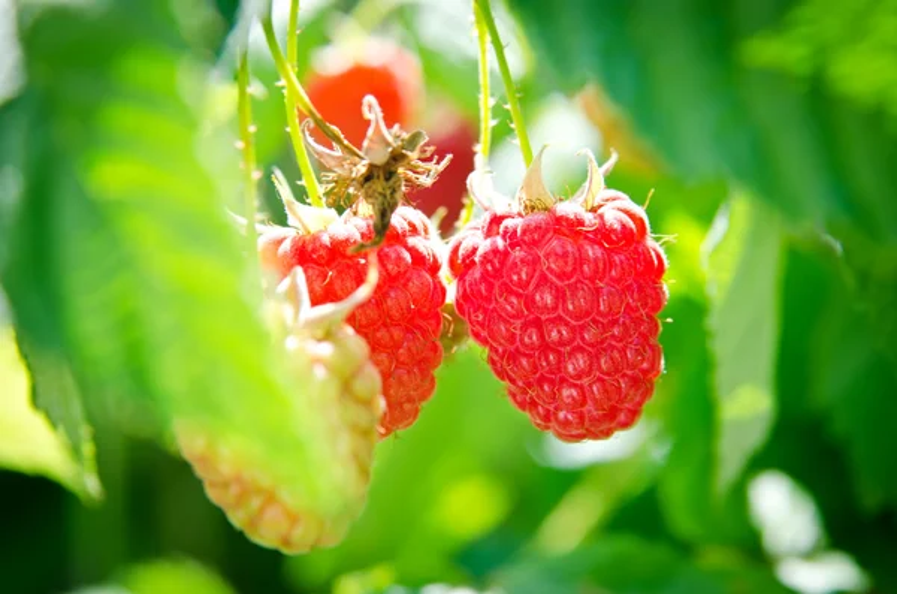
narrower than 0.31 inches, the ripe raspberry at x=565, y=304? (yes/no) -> no
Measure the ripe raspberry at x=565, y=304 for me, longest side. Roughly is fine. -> roughly 1 inch
